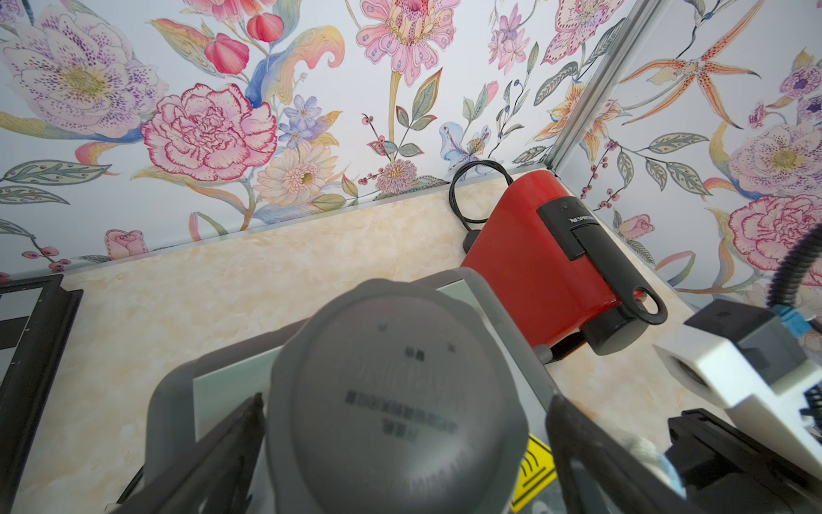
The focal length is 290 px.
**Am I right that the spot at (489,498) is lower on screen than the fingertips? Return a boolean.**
True

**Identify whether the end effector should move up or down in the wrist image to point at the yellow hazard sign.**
Down

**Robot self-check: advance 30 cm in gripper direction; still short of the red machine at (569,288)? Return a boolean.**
False

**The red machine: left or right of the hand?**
Right

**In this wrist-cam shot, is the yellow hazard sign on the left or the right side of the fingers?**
Right

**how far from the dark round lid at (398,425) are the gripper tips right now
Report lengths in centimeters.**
Around 3.1 cm

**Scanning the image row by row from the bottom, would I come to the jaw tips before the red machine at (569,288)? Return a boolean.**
True

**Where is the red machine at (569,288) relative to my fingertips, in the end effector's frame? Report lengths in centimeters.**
Right 16.7 cm / down 7.8 cm / forward 18.6 cm

